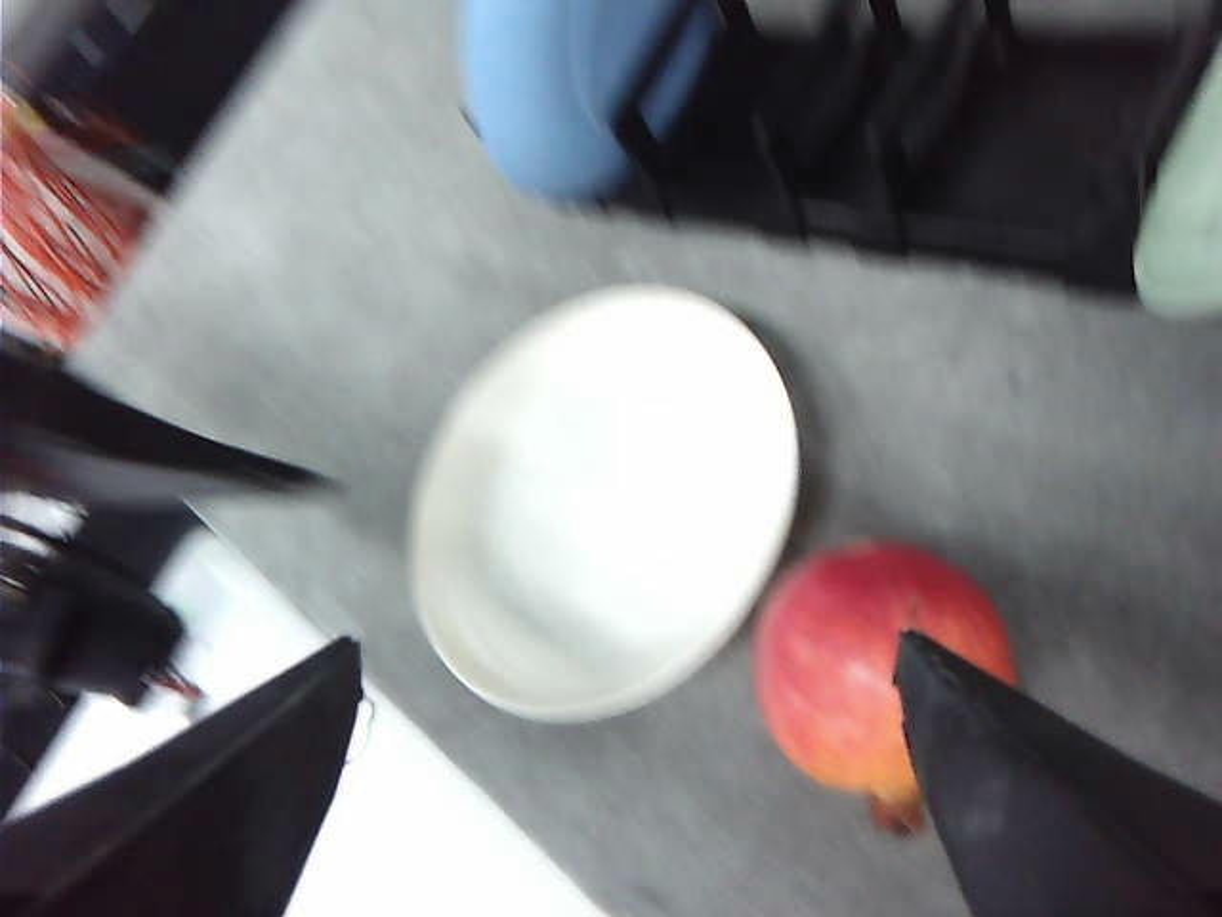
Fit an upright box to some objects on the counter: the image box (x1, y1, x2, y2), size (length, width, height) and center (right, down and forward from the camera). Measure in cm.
white oval bowl: [409, 287, 798, 722]; [20.0, 19.3, 2.3]; [-0.7, 1.7, 39.9] cm

